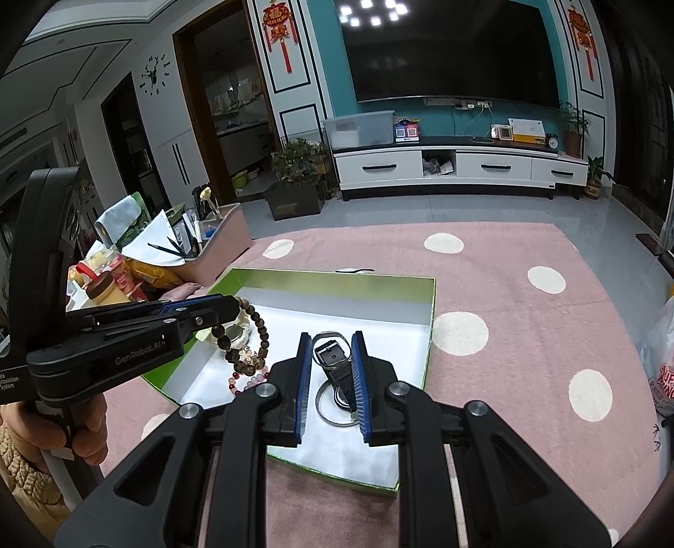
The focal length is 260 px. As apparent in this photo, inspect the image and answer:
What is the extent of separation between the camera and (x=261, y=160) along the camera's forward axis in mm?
3467

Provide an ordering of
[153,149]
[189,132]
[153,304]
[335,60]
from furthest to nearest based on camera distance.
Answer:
[153,149], [189,132], [335,60], [153,304]

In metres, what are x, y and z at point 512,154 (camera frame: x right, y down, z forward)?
(1.218, -0.814, 1.322)

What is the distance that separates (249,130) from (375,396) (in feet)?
12.496

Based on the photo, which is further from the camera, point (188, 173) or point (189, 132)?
point (188, 173)

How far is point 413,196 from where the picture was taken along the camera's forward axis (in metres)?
1.748

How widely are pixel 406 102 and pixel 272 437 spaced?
2094 mm

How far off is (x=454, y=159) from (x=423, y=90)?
577 mm

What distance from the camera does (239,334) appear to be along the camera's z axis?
1.050 feet

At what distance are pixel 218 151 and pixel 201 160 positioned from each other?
0.242 meters

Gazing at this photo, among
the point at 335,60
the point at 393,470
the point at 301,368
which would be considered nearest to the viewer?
the point at 301,368

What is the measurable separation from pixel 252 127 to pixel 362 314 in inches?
147.19

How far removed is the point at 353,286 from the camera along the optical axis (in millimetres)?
296

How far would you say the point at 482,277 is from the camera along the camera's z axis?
0.341 metres

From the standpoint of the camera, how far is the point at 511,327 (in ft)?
0.849

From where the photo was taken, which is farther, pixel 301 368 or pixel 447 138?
pixel 447 138

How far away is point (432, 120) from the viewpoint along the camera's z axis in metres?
1.617

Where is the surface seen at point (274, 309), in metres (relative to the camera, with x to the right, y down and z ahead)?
(-0.087, 0.052, 0.376)

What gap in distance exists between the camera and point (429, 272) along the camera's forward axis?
37.7cm

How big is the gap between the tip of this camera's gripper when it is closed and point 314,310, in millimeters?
220

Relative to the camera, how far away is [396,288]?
0.277m

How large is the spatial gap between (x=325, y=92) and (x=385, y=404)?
7.000ft

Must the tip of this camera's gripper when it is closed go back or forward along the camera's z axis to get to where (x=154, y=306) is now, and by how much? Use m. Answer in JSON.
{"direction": "forward", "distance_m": 0.021}

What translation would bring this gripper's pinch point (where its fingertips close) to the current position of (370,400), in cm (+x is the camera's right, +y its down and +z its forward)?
(1.1, 0.5, -5.3)

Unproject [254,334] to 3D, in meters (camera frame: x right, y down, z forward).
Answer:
(-0.109, 0.084, 0.341)

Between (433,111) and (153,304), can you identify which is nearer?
(153,304)

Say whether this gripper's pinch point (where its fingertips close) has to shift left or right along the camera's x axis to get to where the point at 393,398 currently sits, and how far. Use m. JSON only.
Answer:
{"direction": "right", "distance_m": 0.018}
